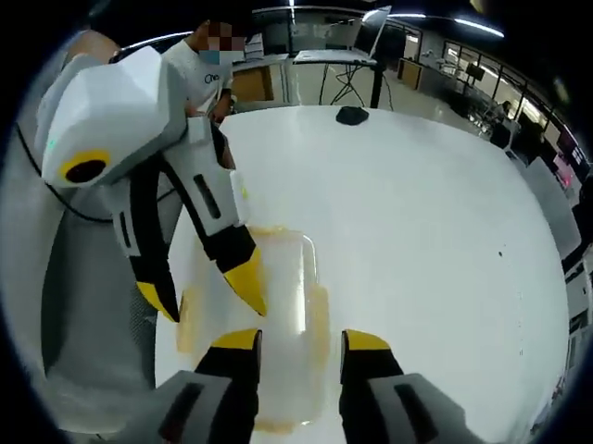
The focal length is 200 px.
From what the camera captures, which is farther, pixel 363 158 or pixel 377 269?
pixel 363 158

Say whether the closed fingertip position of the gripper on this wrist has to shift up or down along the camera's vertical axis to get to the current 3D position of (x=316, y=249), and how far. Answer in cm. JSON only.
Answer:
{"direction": "up", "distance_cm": 3.8}

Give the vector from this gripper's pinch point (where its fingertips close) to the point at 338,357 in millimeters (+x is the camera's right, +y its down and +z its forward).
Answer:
(34, 78, 54)

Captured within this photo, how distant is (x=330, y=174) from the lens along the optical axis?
1.038 feet

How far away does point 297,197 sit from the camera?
0.292 meters

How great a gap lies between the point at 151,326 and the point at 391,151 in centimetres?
54.5

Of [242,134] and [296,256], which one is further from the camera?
[242,134]

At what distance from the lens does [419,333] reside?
7.25 inches

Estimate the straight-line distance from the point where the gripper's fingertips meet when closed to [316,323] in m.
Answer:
0.087

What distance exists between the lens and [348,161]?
33.3 centimetres

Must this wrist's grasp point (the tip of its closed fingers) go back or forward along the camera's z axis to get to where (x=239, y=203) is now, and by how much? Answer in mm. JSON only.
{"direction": "back", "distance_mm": 18}

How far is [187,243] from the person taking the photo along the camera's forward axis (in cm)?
26.1

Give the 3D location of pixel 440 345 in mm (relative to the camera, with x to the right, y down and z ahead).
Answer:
(183, 141, 171)

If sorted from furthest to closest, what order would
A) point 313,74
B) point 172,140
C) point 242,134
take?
point 313,74
point 242,134
point 172,140

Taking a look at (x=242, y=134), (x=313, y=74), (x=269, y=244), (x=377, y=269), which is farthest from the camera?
(x=313, y=74)

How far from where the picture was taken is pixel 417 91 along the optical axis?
8.498 feet

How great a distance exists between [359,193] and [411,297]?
0.174 metres

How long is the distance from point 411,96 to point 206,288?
3.874m

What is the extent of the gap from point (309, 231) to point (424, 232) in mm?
179

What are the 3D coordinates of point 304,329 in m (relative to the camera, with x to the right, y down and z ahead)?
(0.007, 0.105, 0.200)

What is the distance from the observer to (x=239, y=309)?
0.213m

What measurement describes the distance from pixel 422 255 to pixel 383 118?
0.409 metres

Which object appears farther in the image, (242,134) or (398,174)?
(242,134)

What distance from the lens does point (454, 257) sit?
229 mm

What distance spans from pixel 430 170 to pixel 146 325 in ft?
1.923

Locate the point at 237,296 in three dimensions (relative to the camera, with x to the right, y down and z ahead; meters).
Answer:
(-0.073, 0.074, 0.221)

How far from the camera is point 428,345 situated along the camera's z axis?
0.174 m
